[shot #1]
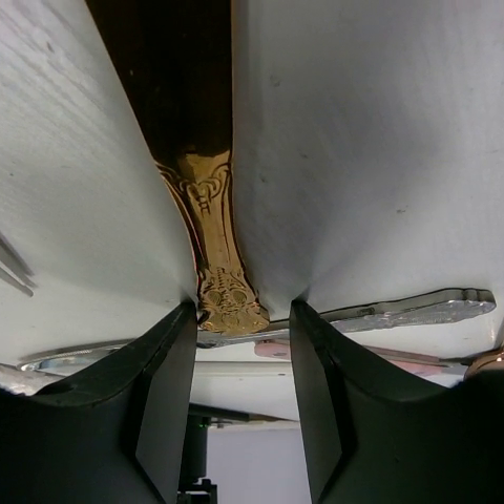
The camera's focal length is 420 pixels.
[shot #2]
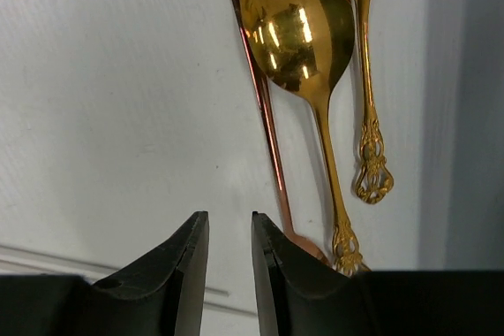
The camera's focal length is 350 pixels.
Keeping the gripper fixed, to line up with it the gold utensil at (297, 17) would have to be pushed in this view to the left.
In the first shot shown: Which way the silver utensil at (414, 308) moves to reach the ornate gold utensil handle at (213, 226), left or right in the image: left.
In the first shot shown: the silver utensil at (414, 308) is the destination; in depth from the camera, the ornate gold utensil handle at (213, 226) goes farther
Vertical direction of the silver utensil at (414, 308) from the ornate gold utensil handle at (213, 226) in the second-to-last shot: down
